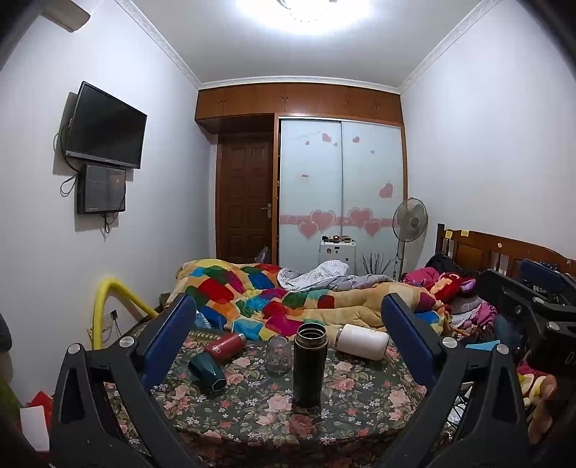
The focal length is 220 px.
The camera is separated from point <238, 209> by 307.7 cm.
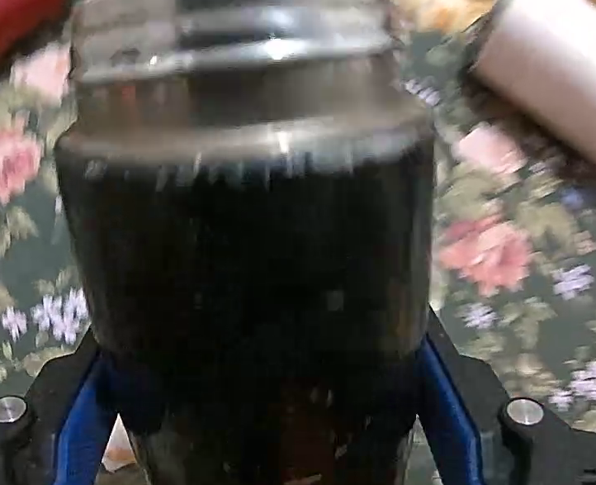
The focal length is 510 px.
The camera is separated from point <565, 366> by 25.1 cm.
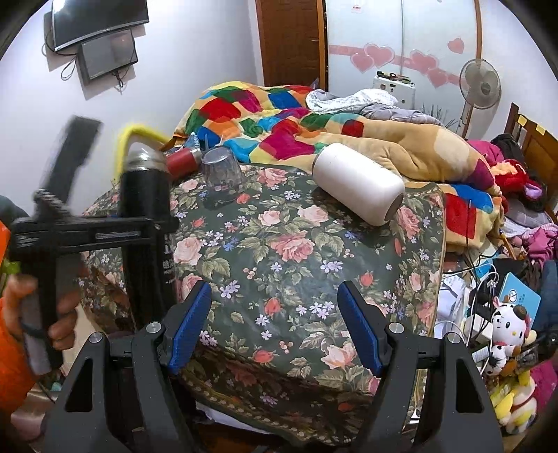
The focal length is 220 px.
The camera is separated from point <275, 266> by 28.8 cm.
